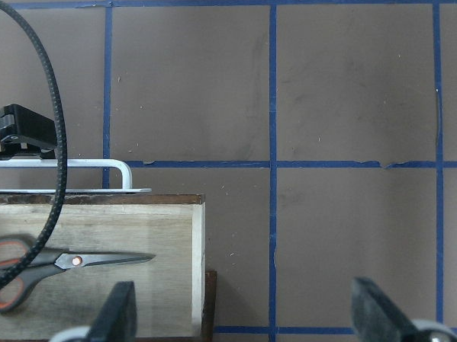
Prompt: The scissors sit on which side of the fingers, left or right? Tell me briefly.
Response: Hmm, left.

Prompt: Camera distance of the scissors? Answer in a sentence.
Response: The camera is 384 mm from the scissors.

